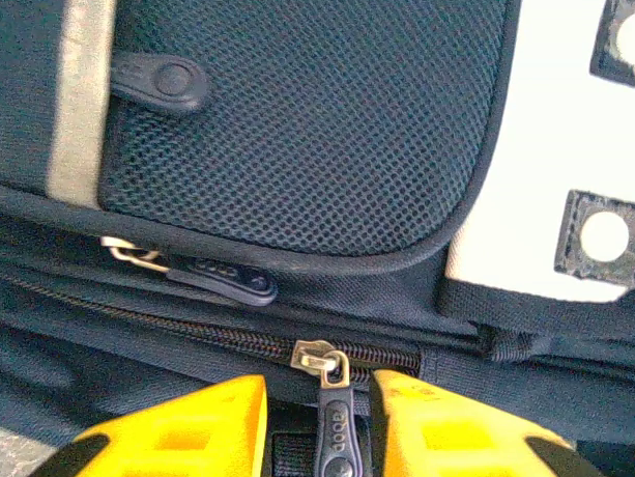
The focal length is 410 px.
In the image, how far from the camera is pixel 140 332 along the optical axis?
0.112m

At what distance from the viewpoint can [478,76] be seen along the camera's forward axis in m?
0.107

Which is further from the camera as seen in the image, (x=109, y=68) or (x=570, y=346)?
(x=570, y=346)

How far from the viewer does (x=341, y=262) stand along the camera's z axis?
0.099 m

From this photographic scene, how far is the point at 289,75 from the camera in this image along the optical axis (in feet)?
0.328

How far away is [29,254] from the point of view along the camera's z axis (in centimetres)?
10.2

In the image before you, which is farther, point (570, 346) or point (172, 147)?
point (570, 346)

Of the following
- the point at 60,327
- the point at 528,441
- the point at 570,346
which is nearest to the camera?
the point at 528,441

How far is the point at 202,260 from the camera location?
0.106 metres

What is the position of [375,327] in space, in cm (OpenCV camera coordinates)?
(1.8, 2.7, 12.5)

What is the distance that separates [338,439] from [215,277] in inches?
2.18

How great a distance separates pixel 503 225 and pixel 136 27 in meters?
0.108

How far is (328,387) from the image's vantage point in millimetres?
111

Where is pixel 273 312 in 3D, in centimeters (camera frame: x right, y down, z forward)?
(-1.2, 2.1, 11.7)

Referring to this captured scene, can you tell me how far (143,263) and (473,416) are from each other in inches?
3.11

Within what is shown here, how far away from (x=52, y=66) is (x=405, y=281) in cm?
10.3

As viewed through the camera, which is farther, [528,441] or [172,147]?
[172,147]

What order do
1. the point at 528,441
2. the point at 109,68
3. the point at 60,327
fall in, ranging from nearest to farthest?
1. the point at 528,441
2. the point at 109,68
3. the point at 60,327

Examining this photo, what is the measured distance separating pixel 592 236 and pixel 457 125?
2.12 inches

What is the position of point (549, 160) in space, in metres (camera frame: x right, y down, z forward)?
(0.067, -0.022, 0.117)

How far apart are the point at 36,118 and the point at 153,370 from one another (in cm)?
7.0

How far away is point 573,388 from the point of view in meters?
0.136

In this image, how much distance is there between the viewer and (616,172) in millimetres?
120
